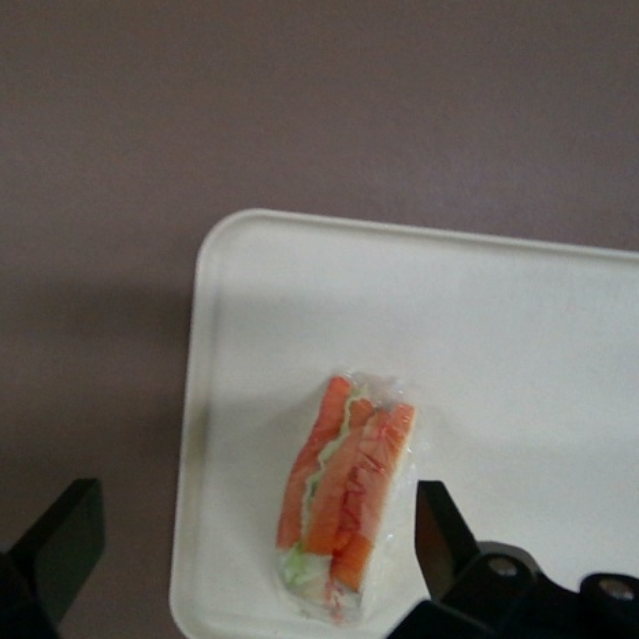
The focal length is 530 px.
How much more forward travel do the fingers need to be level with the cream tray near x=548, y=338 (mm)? 138
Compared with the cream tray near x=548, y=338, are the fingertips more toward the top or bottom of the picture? bottom
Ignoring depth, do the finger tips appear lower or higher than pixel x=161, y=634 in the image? higher
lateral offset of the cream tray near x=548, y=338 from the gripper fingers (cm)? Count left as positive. -15.1
